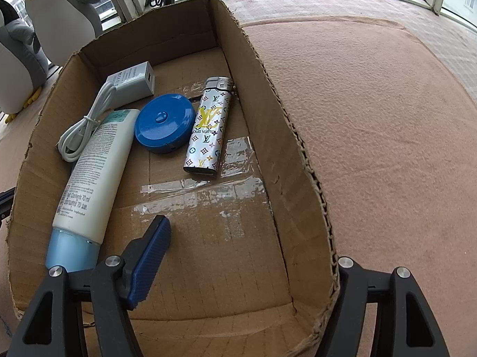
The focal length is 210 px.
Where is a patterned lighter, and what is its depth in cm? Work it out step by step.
Location: (205, 141)
Endpoints: (195, 122), (225, 128)
Span in pixels = √((225 - 195)² + (128 - 122)²) = 31 px
Physical span ≈ 2.3 cm
Distance = focal length · physical span / span in pixels = 210 · 2.3 / 31 = 15.6 cm
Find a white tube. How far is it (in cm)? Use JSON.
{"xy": [82, 214], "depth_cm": 11.5}
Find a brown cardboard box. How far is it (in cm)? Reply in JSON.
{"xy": [245, 287], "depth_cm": 11.1}
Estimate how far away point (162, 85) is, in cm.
21.0
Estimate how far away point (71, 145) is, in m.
0.152
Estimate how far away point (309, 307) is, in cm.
7.9
